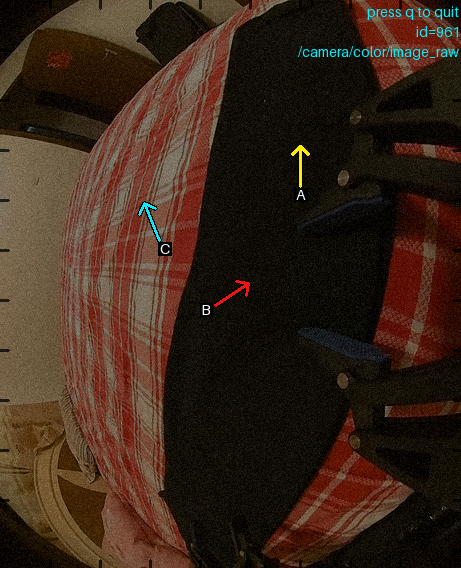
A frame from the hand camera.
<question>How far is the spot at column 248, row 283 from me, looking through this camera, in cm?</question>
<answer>The camera is 13.7 cm from the spot at column 248, row 283.</answer>
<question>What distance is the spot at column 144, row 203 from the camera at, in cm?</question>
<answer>25.1 cm from the camera.</answer>
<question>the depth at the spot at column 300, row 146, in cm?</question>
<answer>Maybe 11.9 cm.</answer>
